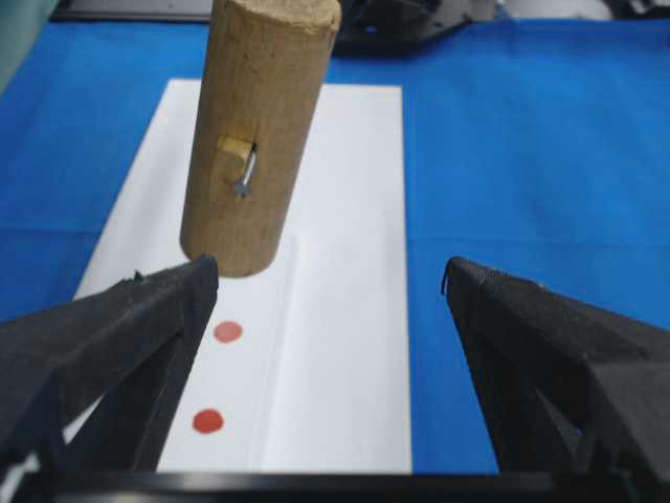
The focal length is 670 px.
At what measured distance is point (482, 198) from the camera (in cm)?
52.3

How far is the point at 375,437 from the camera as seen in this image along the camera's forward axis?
37.1cm

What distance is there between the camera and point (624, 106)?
61.6 cm

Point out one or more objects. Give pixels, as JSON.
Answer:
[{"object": "bent nail", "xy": [244, 177]}]

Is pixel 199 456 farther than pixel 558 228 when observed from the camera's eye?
No

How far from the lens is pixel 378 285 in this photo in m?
0.453

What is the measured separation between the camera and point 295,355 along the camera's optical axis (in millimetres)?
410

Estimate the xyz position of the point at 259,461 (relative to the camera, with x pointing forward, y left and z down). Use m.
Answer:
(0.354, 0.035, 0.114)

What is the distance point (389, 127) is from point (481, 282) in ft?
1.530

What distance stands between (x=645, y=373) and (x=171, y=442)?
30.0cm

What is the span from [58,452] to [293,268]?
370 mm

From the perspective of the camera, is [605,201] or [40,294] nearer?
[40,294]

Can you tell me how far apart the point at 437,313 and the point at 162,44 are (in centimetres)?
44.0

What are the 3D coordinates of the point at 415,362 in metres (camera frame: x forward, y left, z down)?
(0.409, -0.056, 0.070)

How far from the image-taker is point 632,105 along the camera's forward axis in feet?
2.026

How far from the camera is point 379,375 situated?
15.73 inches

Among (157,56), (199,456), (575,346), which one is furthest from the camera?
(157,56)

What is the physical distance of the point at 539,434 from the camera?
4.97 inches
